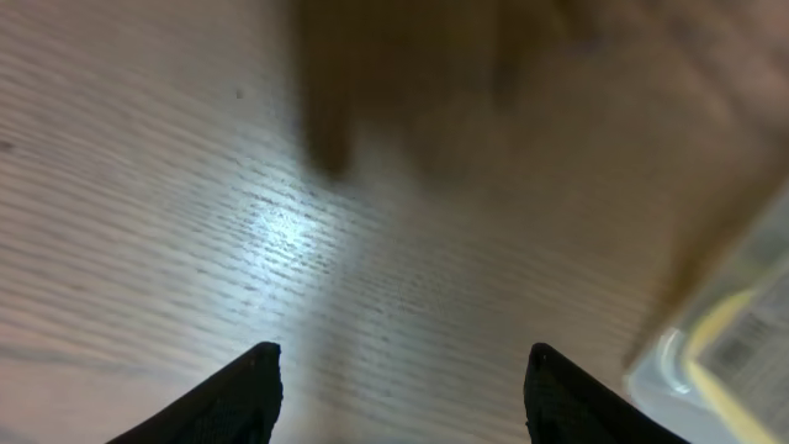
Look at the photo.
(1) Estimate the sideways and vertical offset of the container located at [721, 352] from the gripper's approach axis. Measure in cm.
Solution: 14.0 centimeters right, then 5.3 centimeters down
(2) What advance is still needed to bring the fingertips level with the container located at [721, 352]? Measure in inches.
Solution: 2.3 inches
